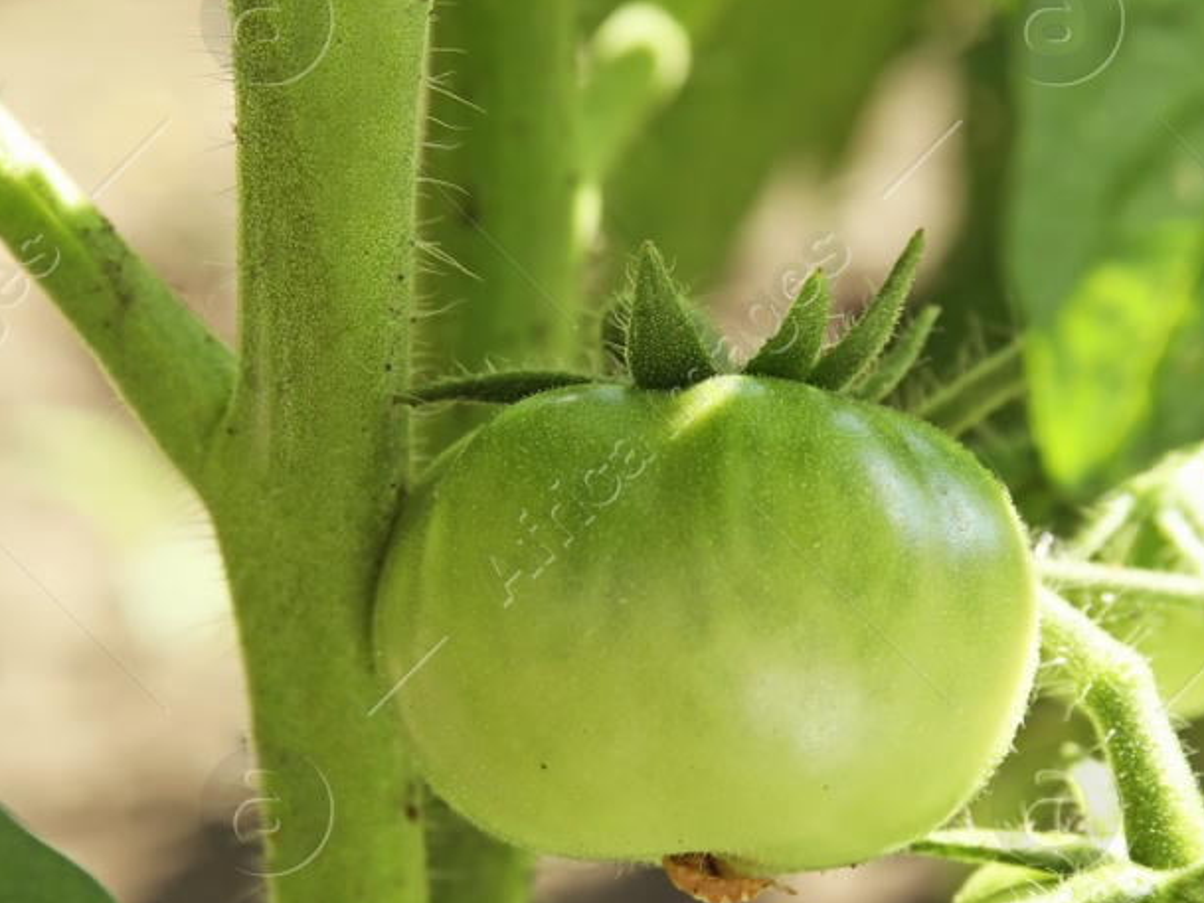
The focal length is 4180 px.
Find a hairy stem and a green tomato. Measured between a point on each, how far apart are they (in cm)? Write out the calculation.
Hairy stem: pixel (44, 226), depth ≈ 38.6 cm
Green tomato: pixel (708, 625), depth ≈ 35.5 cm
Difference in the image plane ≈ 7.0 cm
Depth difference = 38.6 − 35.5 = 3.1 cm
Straight-line distance = √(difference in the image plane² + depth difference²) = √(7.0² + 3.1²) = 7.7 cm
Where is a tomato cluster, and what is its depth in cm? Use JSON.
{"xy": [898, 688], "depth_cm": 35.7}
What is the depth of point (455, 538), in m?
0.361
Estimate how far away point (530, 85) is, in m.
0.474
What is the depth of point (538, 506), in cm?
35.8
